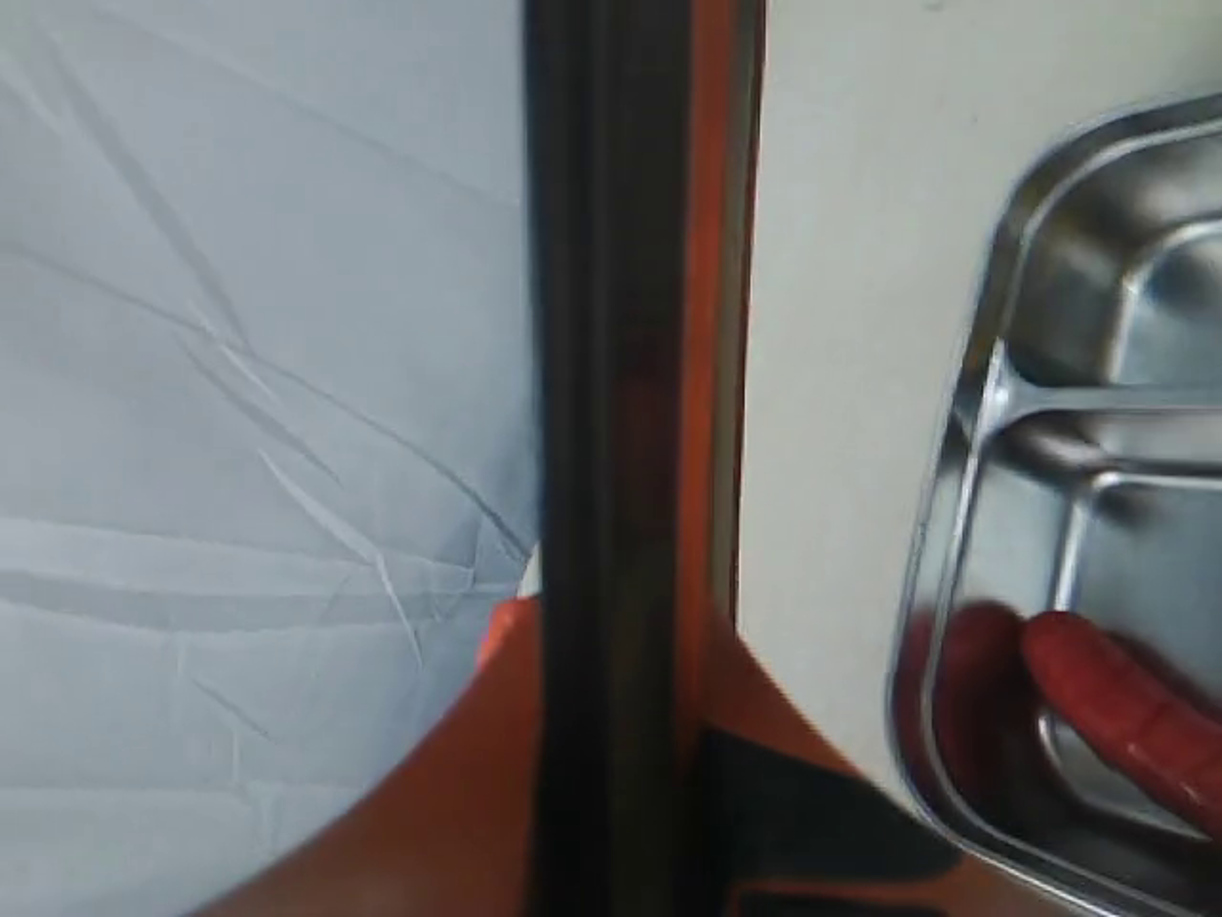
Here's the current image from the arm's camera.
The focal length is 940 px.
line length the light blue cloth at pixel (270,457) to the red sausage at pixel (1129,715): 0.464 meters.
